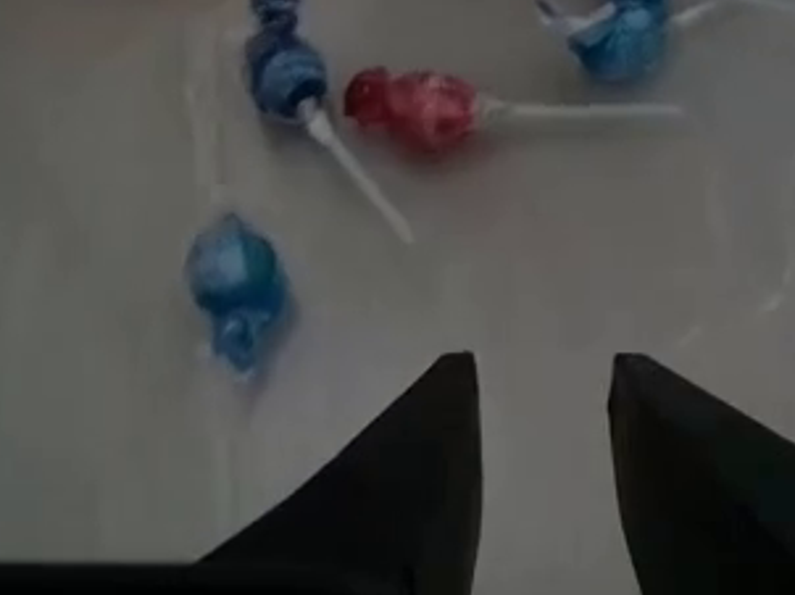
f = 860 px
Prompt: Measure the straight-line distance from the white stick located at (319, 127) to the small blue-wrapped candy located at (238, 280). Give it in centimetres. Leave out the unit.
Response: 4.8

Prompt: Measure longest side of the small blue-wrapped candy located at (238, 280). Give it in centimetres. Leave out the unit.
Response: 2.9

Prompt: need width of the small blue-wrapped candy located at (238, 280)
Give it in centimetres. Leave out the unit.
Response: 1.8

Prompt: depth of the white stick located at (319, 127)
Give it in centimetres. Leave out the unit.
Response: 20.5

